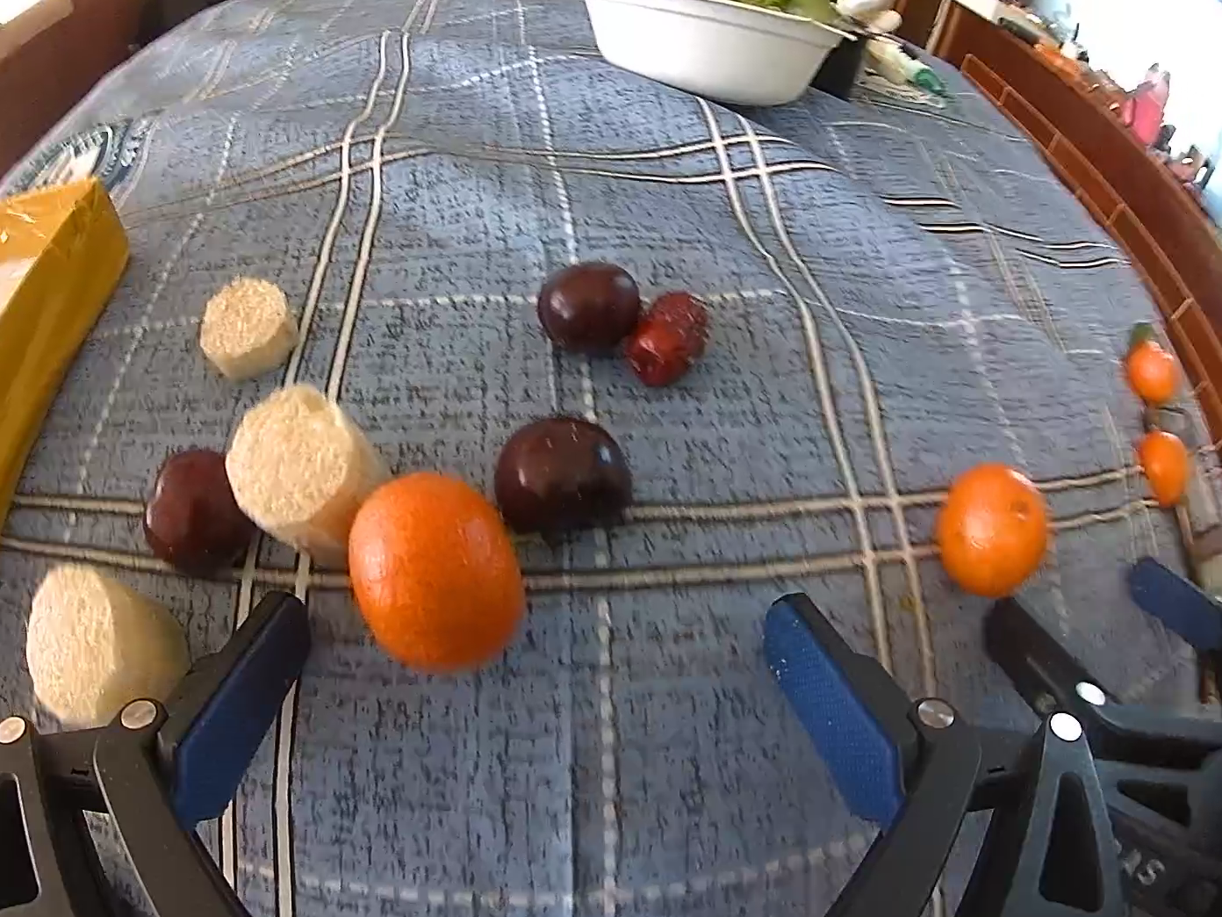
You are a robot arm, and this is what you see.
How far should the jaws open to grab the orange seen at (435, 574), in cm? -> Somewhere near 2.8 centimeters.
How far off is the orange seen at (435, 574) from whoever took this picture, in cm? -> The camera is 8.4 centimeters from the orange seen at (435, 574).
